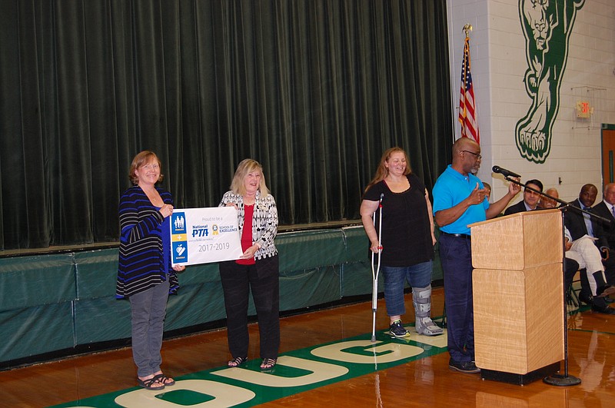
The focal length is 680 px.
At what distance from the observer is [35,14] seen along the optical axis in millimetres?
5578

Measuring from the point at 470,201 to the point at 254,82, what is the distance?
348cm

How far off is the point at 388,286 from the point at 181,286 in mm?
1797

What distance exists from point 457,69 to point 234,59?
3.66 meters

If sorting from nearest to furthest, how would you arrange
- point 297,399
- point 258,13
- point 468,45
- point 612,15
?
point 297,399
point 258,13
point 468,45
point 612,15

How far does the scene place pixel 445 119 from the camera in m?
9.27

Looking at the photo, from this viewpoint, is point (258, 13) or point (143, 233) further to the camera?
point (258, 13)

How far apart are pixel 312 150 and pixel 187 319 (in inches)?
104

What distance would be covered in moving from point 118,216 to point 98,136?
0.73 m

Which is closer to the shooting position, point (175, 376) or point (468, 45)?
point (175, 376)

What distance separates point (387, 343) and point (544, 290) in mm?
1607

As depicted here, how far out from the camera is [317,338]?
19.0 feet

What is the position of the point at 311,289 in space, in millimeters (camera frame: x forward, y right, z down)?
(6977, 43, 877)

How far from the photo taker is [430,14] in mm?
9094

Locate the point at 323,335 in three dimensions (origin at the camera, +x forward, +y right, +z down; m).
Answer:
(5.90, 0.14, 1.14)

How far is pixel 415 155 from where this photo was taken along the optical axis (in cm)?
882

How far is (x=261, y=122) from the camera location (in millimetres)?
7176

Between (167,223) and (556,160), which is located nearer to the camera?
(167,223)

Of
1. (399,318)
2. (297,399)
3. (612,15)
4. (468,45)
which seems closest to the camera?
(297,399)

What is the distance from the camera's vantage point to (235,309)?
480 cm

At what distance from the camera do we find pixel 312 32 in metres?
7.68

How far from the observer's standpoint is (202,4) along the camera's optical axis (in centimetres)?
670

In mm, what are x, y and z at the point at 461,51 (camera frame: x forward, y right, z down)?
(9242, 2098, -2071)
